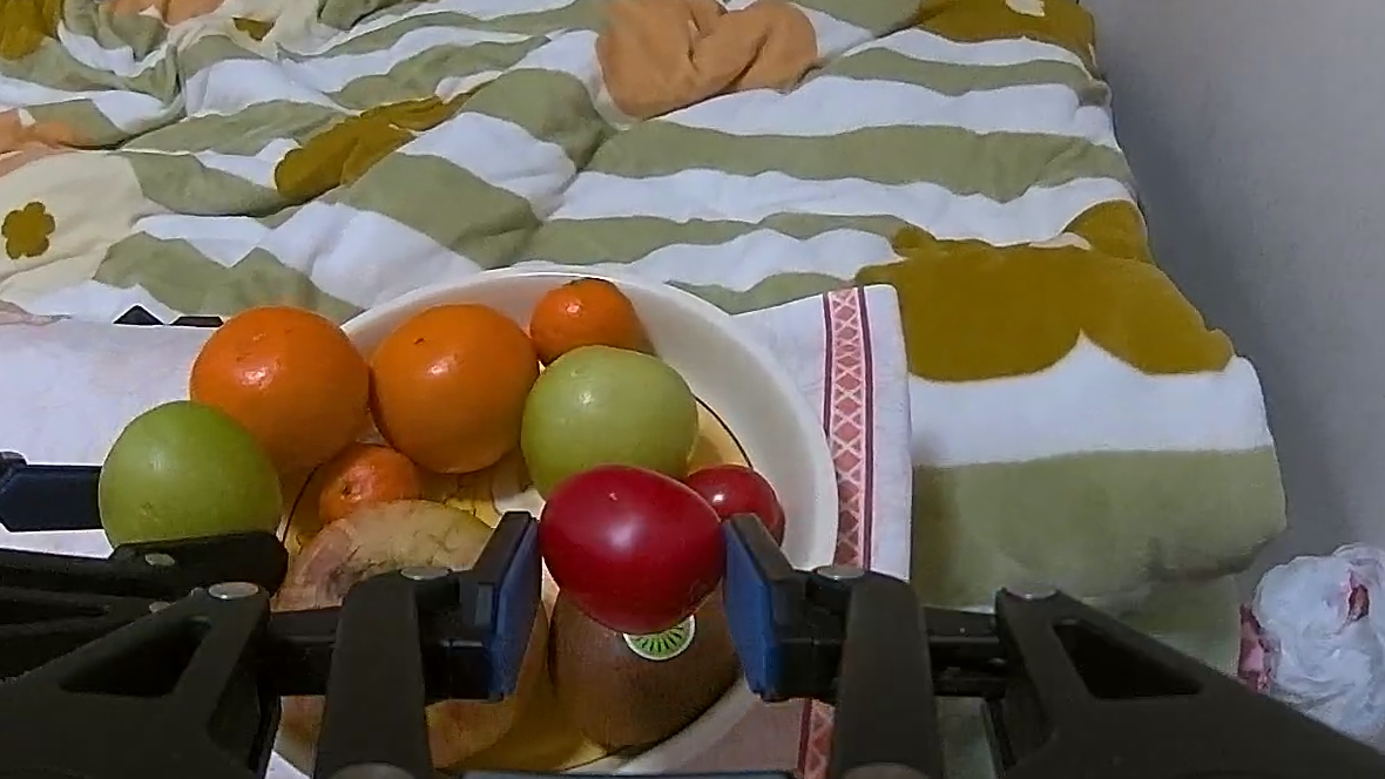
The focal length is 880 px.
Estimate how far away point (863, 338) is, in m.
0.343
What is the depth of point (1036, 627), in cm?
8.3
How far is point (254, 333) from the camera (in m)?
0.263
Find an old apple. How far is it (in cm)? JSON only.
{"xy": [379, 544], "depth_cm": 20.9}
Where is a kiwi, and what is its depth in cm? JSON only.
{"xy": [649, 673], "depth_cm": 21.0}
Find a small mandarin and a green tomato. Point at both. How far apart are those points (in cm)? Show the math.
Small mandarin: pixel (590, 322), depth ~ 29.6 cm
Green tomato: pixel (608, 421), depth ~ 25.8 cm
Difference in the image plane ~ 3.1 cm
Depth difference = 29.6 - 25.8 = 3.8 cm
Straight-line distance = sqrt(difference in the image plane**2 + depth difference**2) = sqrt(3.1**2 + 3.8**2) = 4.9 cm
